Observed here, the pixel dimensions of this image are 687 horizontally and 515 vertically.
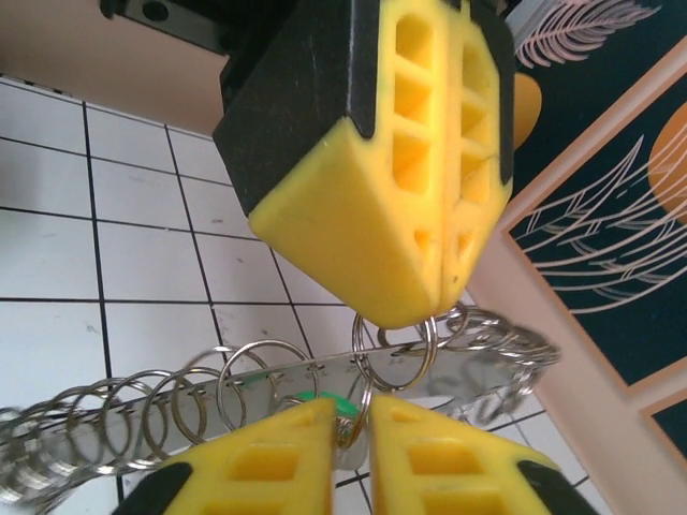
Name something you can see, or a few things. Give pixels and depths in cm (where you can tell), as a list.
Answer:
- keyring [311,372]
- white tiled floor [64,247]: 38.0 cm

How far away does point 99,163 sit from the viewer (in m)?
0.473

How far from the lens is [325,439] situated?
0.071m

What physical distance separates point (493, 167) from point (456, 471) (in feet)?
0.201

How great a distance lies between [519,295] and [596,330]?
0.135 m

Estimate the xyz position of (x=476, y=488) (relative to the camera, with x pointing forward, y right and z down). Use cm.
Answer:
(5.8, 1.8, 3.1)

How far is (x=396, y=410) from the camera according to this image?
3.19 inches

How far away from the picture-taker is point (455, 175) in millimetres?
82

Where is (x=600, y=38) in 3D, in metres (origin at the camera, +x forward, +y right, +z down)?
(0.683, 0.419, -0.365)

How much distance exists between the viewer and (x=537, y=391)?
2.229ft

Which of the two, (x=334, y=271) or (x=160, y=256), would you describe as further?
(x=160, y=256)

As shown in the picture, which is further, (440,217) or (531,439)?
(531,439)

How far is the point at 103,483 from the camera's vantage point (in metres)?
0.280

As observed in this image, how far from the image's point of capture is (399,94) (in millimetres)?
77

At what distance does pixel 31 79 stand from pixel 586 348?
2.860 feet

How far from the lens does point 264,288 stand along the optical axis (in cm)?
49.1

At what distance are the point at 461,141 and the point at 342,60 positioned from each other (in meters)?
0.031

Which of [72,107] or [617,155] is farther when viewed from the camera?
[617,155]
